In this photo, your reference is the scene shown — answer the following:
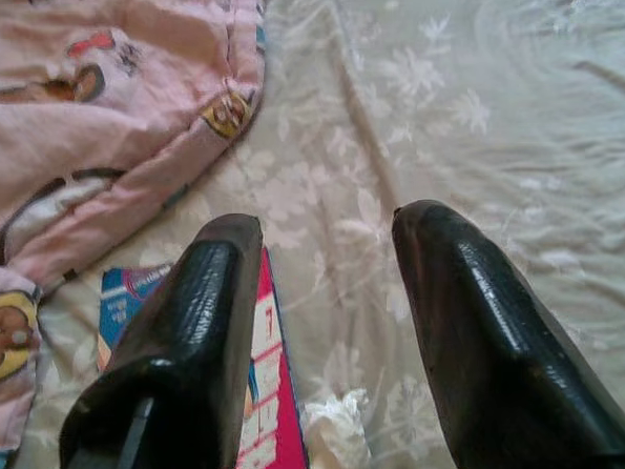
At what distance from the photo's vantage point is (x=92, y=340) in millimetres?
356

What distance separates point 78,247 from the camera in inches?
15.06

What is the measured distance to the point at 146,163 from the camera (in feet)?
1.352

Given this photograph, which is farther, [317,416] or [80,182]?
[80,182]

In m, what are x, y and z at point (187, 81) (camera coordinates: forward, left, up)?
(0.517, 0.155, 0.189)

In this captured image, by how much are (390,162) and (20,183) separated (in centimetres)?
36.5

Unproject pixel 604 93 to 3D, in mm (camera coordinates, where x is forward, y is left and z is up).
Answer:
(526, -371, 179)

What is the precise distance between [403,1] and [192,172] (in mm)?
440

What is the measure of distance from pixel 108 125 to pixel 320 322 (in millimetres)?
278

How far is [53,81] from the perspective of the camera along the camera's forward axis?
19.52 inches

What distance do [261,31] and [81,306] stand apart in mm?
396

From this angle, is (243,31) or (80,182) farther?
(243,31)

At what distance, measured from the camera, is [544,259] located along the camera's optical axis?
399mm

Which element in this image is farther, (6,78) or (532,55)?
(532,55)

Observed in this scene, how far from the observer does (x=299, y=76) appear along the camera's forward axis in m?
0.546

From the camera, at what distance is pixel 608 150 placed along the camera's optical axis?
0.474 m

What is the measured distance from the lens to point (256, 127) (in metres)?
0.495
